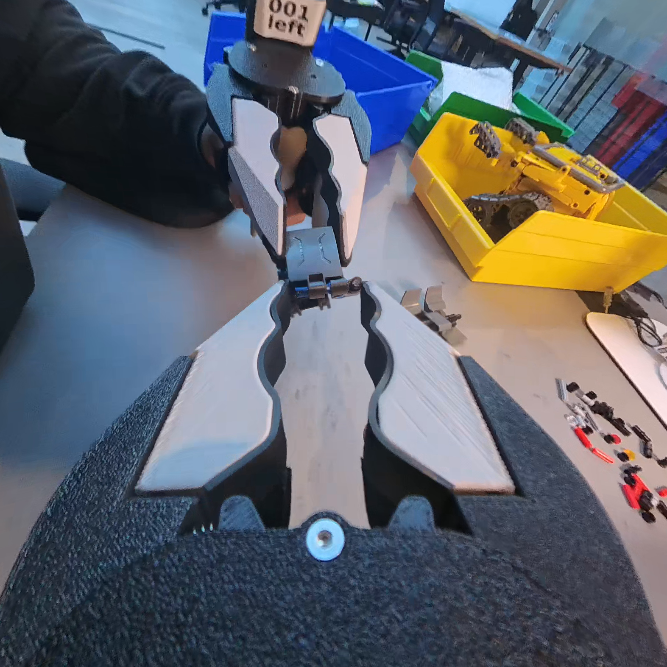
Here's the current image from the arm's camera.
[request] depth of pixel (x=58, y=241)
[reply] 24.8 cm
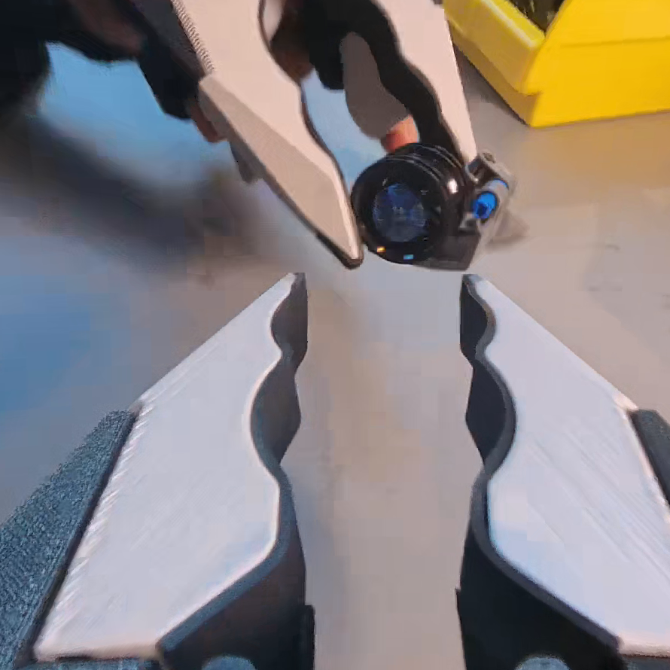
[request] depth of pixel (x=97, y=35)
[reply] 25.2 cm
